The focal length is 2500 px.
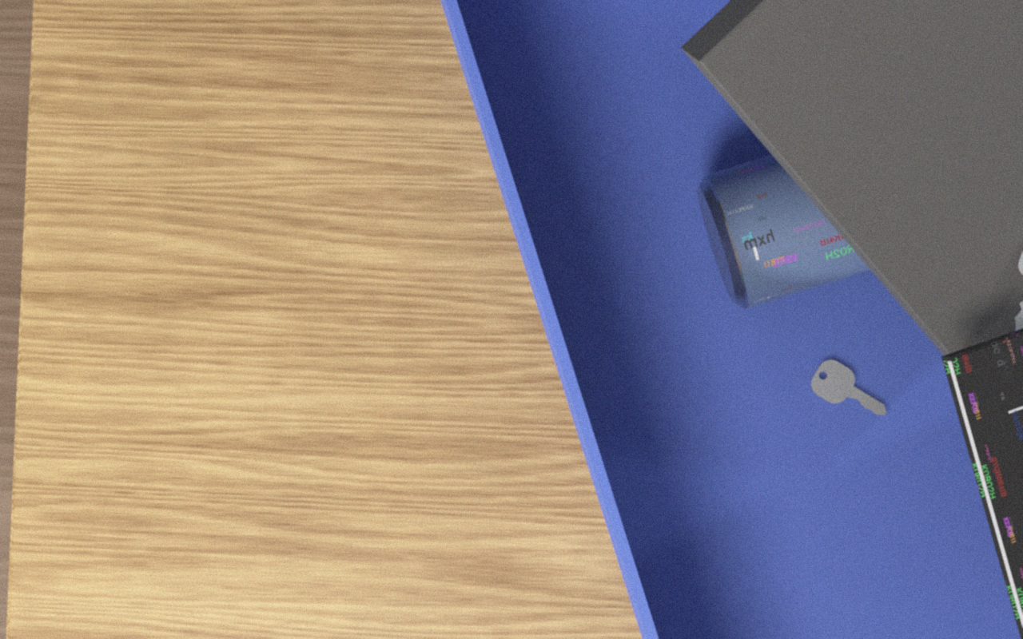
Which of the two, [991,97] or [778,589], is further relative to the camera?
[778,589]

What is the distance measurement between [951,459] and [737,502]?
0.11 meters

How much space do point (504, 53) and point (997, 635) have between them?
37.1 centimetres

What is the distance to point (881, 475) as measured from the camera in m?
1.22

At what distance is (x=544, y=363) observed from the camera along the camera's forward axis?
48.00 inches

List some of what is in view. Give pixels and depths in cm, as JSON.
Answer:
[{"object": "key", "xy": [841, 386], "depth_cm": 121.3}]

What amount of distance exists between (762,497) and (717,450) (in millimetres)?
31

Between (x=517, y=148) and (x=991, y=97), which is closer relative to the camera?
(x=991, y=97)

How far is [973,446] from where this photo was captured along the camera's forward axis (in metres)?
1.13

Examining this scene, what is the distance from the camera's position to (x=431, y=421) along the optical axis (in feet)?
4.00

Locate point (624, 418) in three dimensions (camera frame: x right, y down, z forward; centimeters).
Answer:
(5.5, 4.8, 121.6)

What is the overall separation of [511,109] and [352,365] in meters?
0.15

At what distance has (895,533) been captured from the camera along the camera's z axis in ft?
3.98

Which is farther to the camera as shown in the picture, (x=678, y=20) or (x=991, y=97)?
(x=678, y=20)

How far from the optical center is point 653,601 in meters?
1.21

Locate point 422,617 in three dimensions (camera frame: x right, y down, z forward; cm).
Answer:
(-4.3, 14.5, 121.7)

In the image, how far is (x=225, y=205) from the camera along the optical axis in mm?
1220

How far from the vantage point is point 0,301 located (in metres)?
1.93
